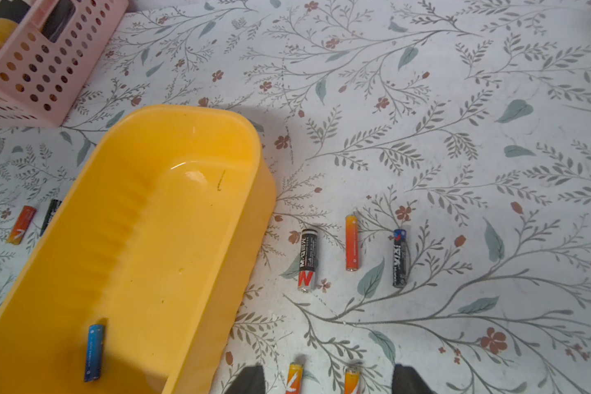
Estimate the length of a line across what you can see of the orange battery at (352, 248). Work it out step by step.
Physical size ≈ 4.4 cm
Opposite edges: (352, 215), (352, 270)
Size in the image = 270 − 215 = 55 px
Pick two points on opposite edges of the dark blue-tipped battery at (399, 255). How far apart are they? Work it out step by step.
Physical size ≈ 4.3 cm
Opposite edges: (399, 287), (400, 229)
Size in the image = √((400 − 399)² + (287 − 229)²) = 58 px
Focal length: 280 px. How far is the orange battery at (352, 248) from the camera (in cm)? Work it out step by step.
Distance = focal length × physical size ÷ size in the image = 280 × 4.4 ÷ 55 = 22.4 cm
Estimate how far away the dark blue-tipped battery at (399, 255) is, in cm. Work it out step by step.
Distance = focal length × physical size ÷ size in the image = 280 × 4.3 ÷ 58 = 20.8 cm
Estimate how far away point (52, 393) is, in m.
0.224
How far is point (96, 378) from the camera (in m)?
0.235
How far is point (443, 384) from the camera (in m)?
0.187
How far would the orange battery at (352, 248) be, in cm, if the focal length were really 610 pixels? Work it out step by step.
Distance = focal length × physical size ÷ size in the image = 610 × 4.4 ÷ 55 = 48.8 cm
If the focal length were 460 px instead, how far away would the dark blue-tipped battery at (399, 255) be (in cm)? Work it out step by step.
Distance = focal length × physical size ÷ size in the image = 460 × 4.3 ÷ 58 = 34.1 cm
